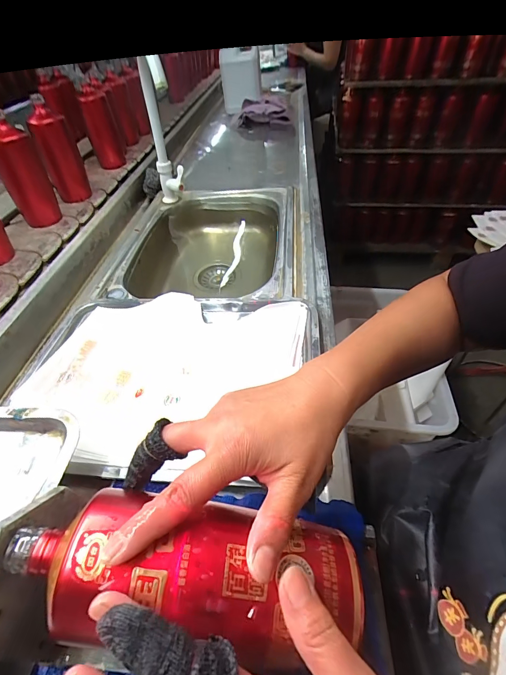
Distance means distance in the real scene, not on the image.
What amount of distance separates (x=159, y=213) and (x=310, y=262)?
459mm

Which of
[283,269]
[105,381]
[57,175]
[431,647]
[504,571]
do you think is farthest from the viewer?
[57,175]

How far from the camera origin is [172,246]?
2.862 ft

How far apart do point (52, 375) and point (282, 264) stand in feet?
1.314

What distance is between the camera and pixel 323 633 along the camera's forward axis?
0.160 m

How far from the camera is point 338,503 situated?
290mm

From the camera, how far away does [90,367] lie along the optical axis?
0.454 meters

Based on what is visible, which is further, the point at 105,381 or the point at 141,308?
the point at 141,308

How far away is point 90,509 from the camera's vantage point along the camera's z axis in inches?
8.26

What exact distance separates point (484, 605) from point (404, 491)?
126 mm

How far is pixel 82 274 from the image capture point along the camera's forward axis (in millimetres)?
680

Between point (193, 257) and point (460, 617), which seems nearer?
point (460, 617)

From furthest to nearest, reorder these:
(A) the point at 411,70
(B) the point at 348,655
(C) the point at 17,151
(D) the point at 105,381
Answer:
(A) the point at 411,70
(C) the point at 17,151
(D) the point at 105,381
(B) the point at 348,655

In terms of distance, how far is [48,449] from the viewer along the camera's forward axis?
32.2 centimetres

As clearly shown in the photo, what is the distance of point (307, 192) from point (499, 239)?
627mm

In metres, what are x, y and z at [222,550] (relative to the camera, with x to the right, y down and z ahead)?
(-0.017, 0.120, 0.190)

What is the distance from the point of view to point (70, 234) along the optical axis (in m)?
0.722

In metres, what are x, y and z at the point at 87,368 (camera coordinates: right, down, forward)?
(-0.223, 0.042, 0.454)

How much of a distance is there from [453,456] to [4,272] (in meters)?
0.776

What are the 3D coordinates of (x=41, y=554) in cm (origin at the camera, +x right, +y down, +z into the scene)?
(-12.9, 13.2, 20.3)

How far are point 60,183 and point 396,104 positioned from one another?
1265mm

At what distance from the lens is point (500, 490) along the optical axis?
223mm

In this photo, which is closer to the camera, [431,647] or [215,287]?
[431,647]
